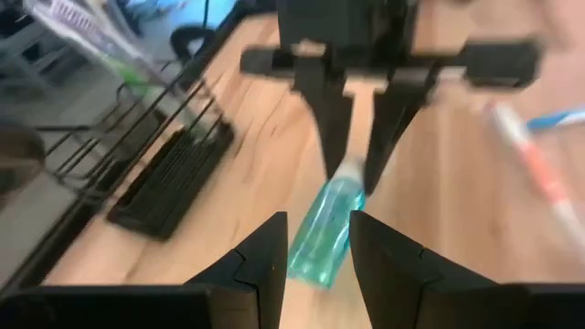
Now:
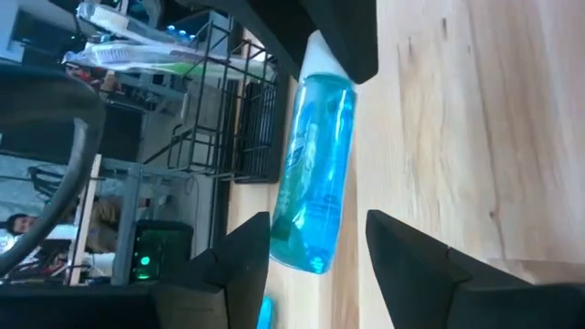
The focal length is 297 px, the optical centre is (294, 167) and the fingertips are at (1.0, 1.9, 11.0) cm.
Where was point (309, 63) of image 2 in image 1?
[347, 170]
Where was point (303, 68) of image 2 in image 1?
[340, 169]
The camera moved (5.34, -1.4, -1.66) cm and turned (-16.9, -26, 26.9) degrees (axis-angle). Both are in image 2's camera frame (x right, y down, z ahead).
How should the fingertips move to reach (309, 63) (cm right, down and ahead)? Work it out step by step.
In image 1: (347, 170)
Lens distortion: small
Corrected for the turn = (347, 170) rotated by (16.9, 26, -26.9) degrees = (484, 3)
Parallax in x = 484 - 309 = 175 px
Pixels from centre = 484 - 294 = 190 px
Depth = (focal length * move right - pixels from centre * move ahead) / parallax = (297 * 5.34 - 190 * (-1.66)) / 175 = (1585.98 - (-315.4)) / 175 = 1901.38 / 175 = 10.9 cm
Right of the camera = (x - centre x) * depth / focal length = (309 - 294) * 10.9 / 297 = 0.6 cm
Down from the camera = (y - centre y) * depth / focal length = (63 - 167) * 10.9 / 297 = -3.8 cm
From the fingertips = (right, down, depth) - fingertips = (0.6, -3.8, 10.9) - (1.0, 1.9, 11.0) = (-0.4, -5.7, -0.1) cm
Between the fingers? no
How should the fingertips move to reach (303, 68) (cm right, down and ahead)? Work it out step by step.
In image 1: (340, 169)
Lens distortion: small
Corrected for the turn = (340, 169) rotated by (16.9, 26, -26.9) degrees = (474, 7)
Parallax in x = 474 - 303 = 171 px
Pixels from centre = 474 - 294 = 180 px
Depth = (focal length * move right - pixels from centre * move ahead) / parallax = (297 * 5.34 - 180 * (-1.66)) / 171 = (1585.98 - (-298.8)) / 171 = 1884.78 / 171 = 11.0 cm
Right of the camera = (x - centre x) * depth / focal length = (303 - 294) * 11.0 / 297 = 0.3 cm
Down from the camera = (y - centre y) * depth / focal length = (68 - 167) * 11.0 / 297 = -3.7 cm
From the fingertips = (right, down, depth) - fingertips = (0.3, -3.7, 11.0) - (1.0, 1.9, 11.0) = (-0.7, -5.6, 0.0) cm
Between the fingers? no
